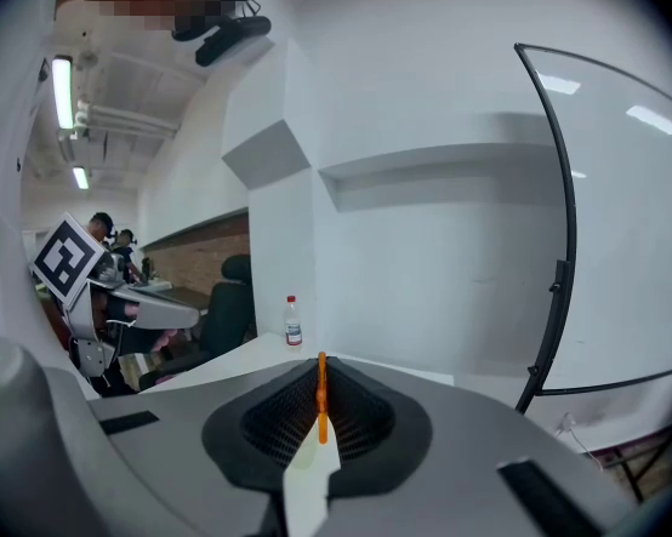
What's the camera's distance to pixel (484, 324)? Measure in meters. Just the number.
0.537
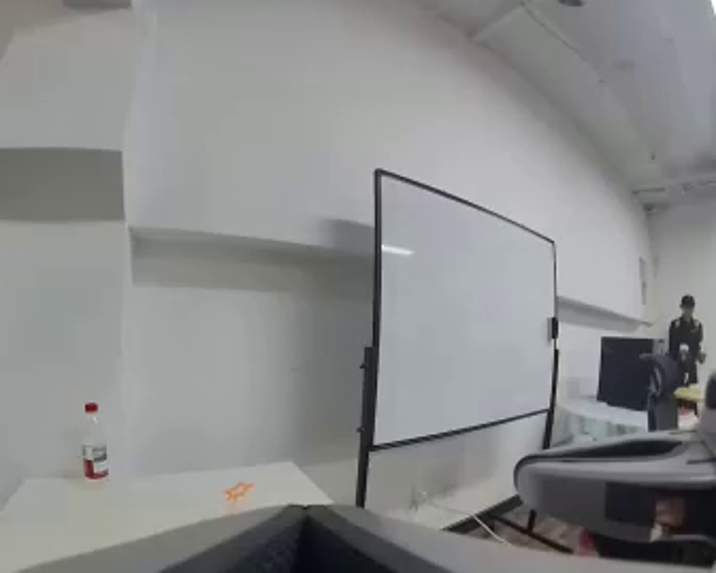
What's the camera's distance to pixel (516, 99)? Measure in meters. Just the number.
1.799
